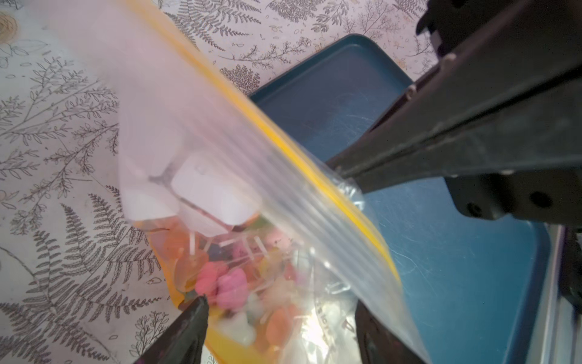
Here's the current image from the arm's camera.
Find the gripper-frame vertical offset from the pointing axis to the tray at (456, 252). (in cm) It's 7.4 cm down in the gripper's frame.
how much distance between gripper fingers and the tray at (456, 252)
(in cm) 23.5 cm away.
